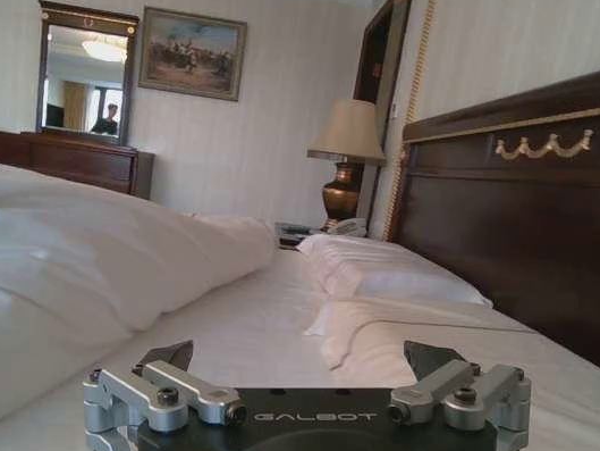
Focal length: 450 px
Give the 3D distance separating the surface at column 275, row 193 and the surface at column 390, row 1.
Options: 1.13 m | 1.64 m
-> 1.64 m
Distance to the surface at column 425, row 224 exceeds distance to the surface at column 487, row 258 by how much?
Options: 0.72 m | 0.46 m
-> 0.46 m
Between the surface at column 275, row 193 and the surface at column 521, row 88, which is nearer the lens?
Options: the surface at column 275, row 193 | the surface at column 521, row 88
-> the surface at column 521, row 88
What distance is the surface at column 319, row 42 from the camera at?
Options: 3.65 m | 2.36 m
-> 3.65 m
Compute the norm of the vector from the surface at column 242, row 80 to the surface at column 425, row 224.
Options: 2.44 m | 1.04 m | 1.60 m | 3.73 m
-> 2.44 m
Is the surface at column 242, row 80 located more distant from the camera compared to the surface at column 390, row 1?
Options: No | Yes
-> Yes
